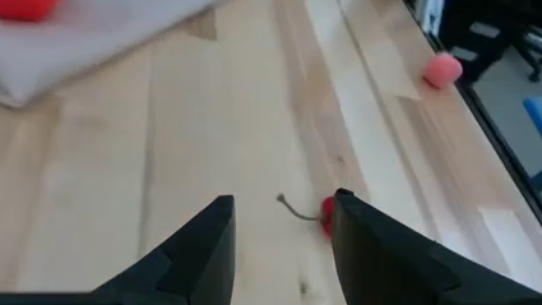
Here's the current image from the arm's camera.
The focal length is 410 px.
[request] What's the difference between how far the surface at (x=205, y=69) is and how far the surface at (x=87, y=156) is from the camera?
A: 1.3 centimeters B: 4.2 centimeters C: 7.4 centimeters D: 2.4 centimeters
[reply] C: 7.4 centimeters
[request] What's the difference between how far the surface at (x=190, y=78) is and how far the surface at (x=322, y=273) is from the camera?
A: 4.8 centimeters B: 9.9 centimeters C: 2.3 centimeters
[reply] A: 4.8 centimeters
[request] What's the difference between how far the surface at (x=472, y=207) is and how far the surface at (x=23, y=266) is from the camera?
A: 13.4 centimeters B: 25.5 centimeters
[reply] A: 13.4 centimeters
[request] Depth of the surface at (x=95, y=240) from the viewer?
A: 17.0 centimeters B: 32.7 centimeters
[reply] A: 17.0 centimeters
[request] What is the true 3D distance from the surface at (x=205, y=69) to the surface at (x=322, y=273)?
A: 25.3 centimeters B: 14.5 centimeters
[reply] B: 14.5 centimeters
